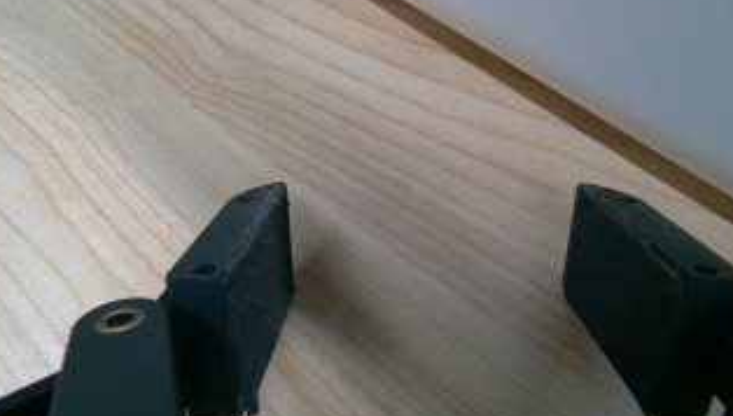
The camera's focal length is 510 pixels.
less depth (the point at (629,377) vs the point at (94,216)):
The point at (629,377).
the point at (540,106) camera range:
0.127 metres.
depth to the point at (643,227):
0.074 metres.
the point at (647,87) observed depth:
0.099 metres.
